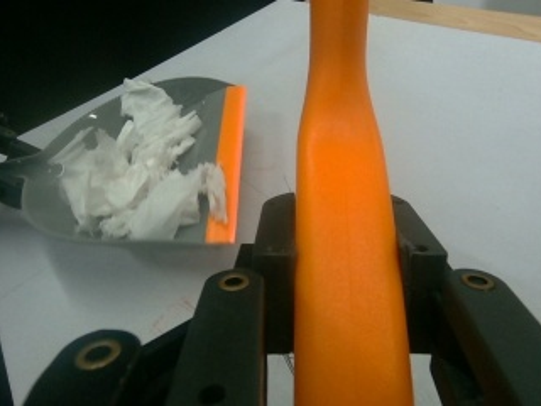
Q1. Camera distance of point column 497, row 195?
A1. Roughly 23.2 cm from the viewpoint.

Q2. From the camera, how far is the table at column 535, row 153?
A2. Approximately 24.7 cm.

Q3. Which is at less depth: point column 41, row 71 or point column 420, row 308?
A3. Point column 420, row 308 is closer to the camera.

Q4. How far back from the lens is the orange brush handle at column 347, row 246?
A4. The depth is 8.0 cm.

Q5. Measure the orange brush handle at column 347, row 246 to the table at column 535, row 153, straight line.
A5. Looks like 24.5 cm.

